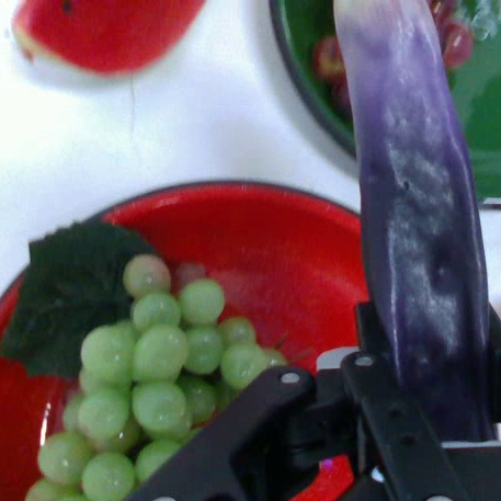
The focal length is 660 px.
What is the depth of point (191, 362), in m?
0.289
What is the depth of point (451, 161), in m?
0.162
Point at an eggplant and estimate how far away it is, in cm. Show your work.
Pixel: (417, 218)
Edge pixels: (361, 226), (478, 211)
Size in the image = √((478 − 361)² + (226 − 211)²) = 118 px
True size ≈ 2.9 cm
Distance from the camera = focal length × true size / size in the image = 660 × 2.9 / 118 = 16.2 cm
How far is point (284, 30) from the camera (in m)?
0.309
